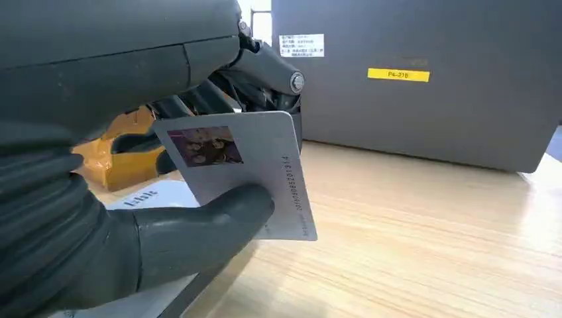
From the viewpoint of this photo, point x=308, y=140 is 47 cm away.
